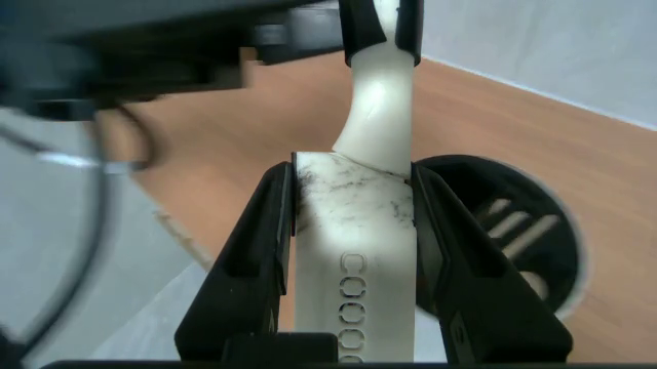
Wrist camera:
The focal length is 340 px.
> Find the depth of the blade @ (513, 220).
Roughly 25.7 centimetres from the viewpoint.
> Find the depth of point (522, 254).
Roughly 24.0 centimetres from the viewpoint.
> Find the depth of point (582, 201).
Roughly 48.6 centimetres from the viewpoint.
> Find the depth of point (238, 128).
Roughly 69.6 centimetres from the viewpoint.
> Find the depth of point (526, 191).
Roughly 27.1 centimetres from the viewpoint.
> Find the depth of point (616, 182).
Roughly 49.8 centimetres from the viewpoint.
